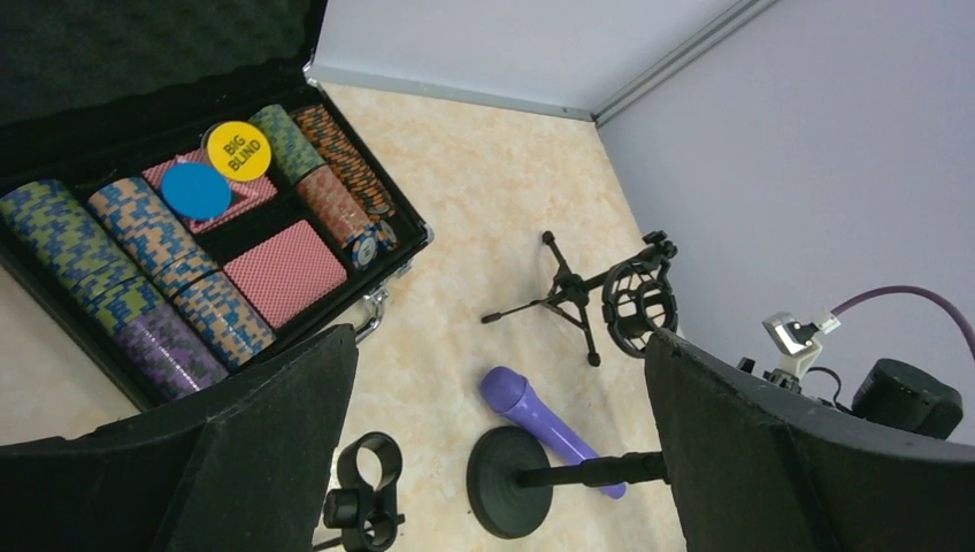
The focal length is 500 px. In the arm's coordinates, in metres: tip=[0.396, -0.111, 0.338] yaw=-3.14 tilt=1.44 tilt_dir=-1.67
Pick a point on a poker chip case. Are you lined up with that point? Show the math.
Poker chip case: pixel (184, 298)
Spot straight below the gripper: (232, 475)
Error right in the image ~ -0.071 m
Error up in the image ~ 0.106 m
Image right, in the arm's axes = (cos(yaw), sin(yaw)) = (cos(-3.14), sin(-3.14)) = (-1.000, -0.002)
Image up, in the arm's axes = (-sin(yaw), cos(yaw)) = (0.002, -1.000)
Move = error right * image right + error up * image up = -0.071 * (-1.000, -0.002) + 0.106 * (0.002, -1.000) = (0.071, -0.106) m
New position = tip + move = (0.396, -0.111) + (0.071, -0.106) = (0.467, -0.217) m
Length of the move = sqrt(0.071**2 + (-0.106)**2) = 0.128 m
Lined up (within 0.02 m)? 0.128 >= 0.02, so no
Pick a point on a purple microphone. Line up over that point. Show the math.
Purple microphone: pixel (509, 396)
Spot straight below the gripper: (232, 475)
Error right in the image ~ 0.237 m
Error up in the image ~ 0.098 m
Image right, in the arm's axes = (cos(yaw), sin(yaw)) = (cos(-3.14), sin(-3.14)) = (-1.000, -0.002)
Image up, in the arm's axes = (-sin(yaw), cos(yaw)) = (0.002, -1.000)
Move = error right * image right + error up * image up = 0.237 * (-1.000, -0.002) + 0.098 * (0.002, -1.000) = (-0.237, -0.098) m
New position = tip + move = (0.396, -0.111) + (-0.237, -0.098) = (0.159, -0.209) m
Length of the move = sqrt((-0.237)**2 + (-0.098)**2) = 0.256 m
Lined up already (within 0.02 m)? 0.256 >= 0.02, so no
